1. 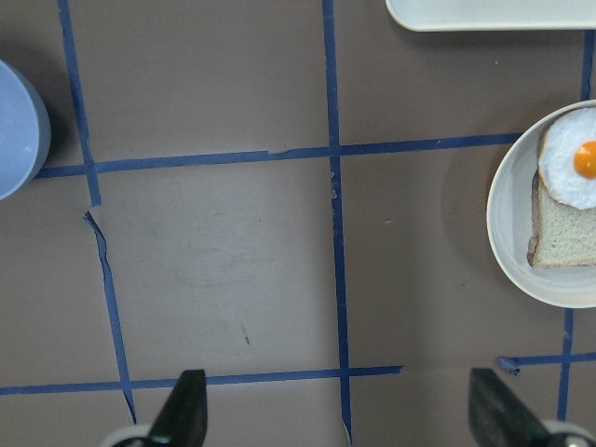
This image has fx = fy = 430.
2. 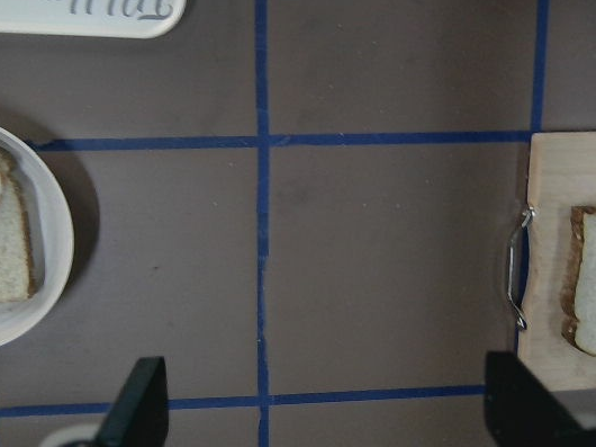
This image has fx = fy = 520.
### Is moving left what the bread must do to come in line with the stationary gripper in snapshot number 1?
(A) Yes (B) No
(A)

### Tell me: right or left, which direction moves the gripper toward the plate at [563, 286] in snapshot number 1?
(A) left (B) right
(B)

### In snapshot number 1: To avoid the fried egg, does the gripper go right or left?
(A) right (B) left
(B)

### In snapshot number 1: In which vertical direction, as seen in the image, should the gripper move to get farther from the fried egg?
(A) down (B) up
(A)

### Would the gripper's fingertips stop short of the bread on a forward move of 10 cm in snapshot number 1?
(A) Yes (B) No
(A)

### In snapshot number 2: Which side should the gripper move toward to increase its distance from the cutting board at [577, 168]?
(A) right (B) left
(B)

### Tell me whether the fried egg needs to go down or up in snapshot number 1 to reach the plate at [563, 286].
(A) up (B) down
(B)

